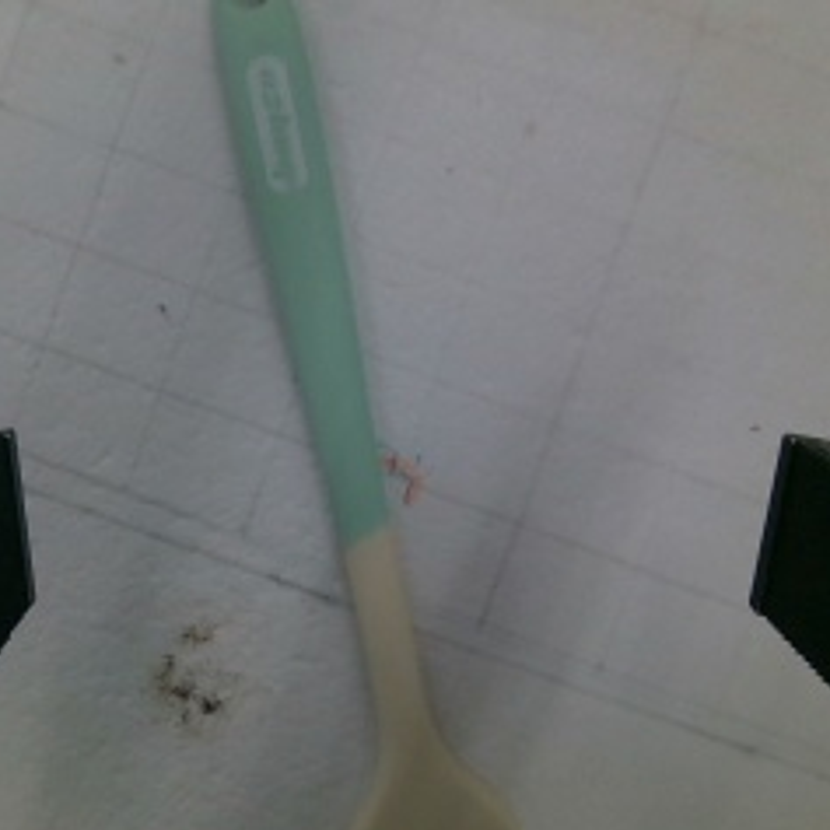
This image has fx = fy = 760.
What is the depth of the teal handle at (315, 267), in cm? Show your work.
Real size ≈ 1.4 cm
Endpoints: (270, 276), (345, 262)
Size in pixels = √((345 − 270)² + (276 − 262)²) = 76 px
Depth = focal length × real size ÷ size in pixels = 760 × 1.4 ÷ 76 = 14.0 cm
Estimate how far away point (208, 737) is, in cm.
14.4
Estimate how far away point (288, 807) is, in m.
0.14
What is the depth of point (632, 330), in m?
0.14
